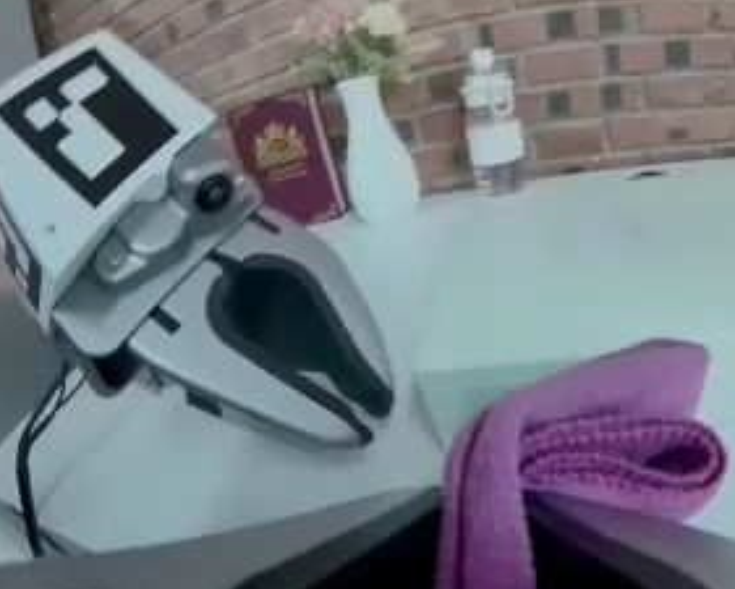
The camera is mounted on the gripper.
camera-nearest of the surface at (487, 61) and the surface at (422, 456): The surface at (422, 456).
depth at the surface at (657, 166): 49 cm.
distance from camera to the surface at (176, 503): 23 cm.
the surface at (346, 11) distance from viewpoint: 44 cm.
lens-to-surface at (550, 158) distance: 57 cm.
